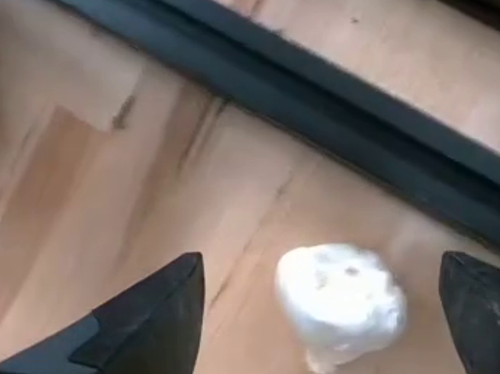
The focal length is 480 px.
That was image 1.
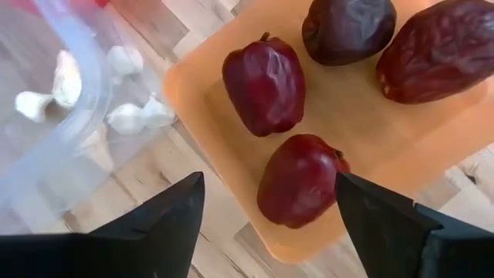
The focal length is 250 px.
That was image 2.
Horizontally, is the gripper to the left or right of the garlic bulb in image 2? right
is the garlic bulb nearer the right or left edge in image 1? right
